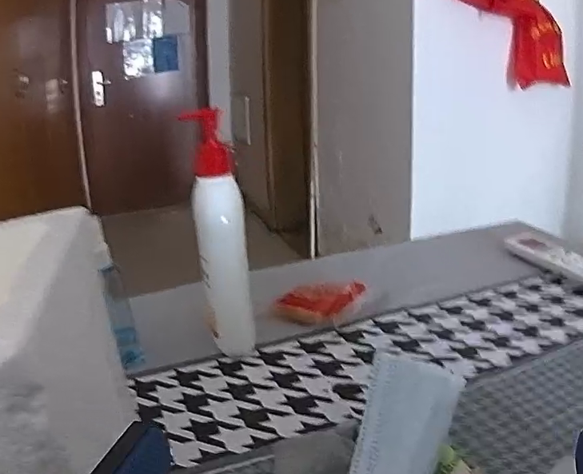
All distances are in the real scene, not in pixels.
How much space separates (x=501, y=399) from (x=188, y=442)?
0.719 feet

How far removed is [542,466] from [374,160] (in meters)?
1.485

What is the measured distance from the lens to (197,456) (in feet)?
0.947

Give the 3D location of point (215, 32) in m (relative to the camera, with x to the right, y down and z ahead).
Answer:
(-0.625, -1.574, 3.551)

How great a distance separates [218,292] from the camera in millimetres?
379

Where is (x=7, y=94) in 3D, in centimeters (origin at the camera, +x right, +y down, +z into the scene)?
(-102.6, -51.7, 149.7)

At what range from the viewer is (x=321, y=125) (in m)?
2.071

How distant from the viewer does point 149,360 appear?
1.310ft

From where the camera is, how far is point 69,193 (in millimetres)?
2795

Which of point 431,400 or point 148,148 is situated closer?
point 431,400

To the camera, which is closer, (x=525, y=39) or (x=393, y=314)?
(x=393, y=314)

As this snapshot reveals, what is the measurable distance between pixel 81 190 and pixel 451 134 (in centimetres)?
273.9

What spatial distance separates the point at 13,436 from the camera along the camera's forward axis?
0.382 ft

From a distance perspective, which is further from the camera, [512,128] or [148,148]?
[148,148]

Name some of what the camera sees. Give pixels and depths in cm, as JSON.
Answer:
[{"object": "red packet", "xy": [321, 301], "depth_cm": 43.6}, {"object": "white pump bottle", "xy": [225, 269], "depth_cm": 37.4}, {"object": "remote", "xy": [577, 269], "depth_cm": 46.4}, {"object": "blue face mask", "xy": [401, 449], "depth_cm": 21.3}]

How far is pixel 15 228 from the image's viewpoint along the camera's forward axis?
9.74 inches

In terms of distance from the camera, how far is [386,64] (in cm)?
149.0

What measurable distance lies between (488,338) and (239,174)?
3397mm
